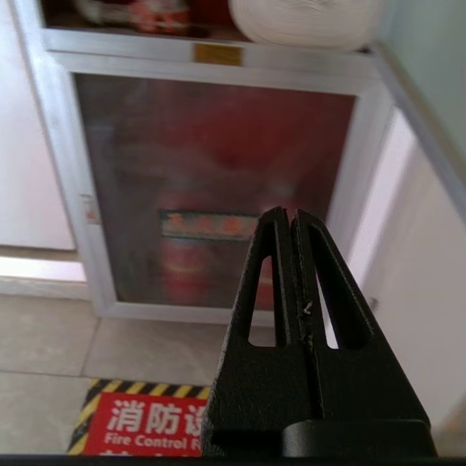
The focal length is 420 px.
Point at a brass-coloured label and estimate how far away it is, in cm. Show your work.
Pixel: (213, 54)
Edges: (193, 52), (242, 56)
Apparent size = sqrt((242 - 193)^2 + (56 - 52)^2) = 49 px
Physical size ≈ 9.0 cm
Distance = focal length * physical size / apparent size = 420 * 9.0 / 49 = 77.1 cm
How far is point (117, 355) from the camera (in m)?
1.347
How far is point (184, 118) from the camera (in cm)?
85.4
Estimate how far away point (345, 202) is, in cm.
97.7
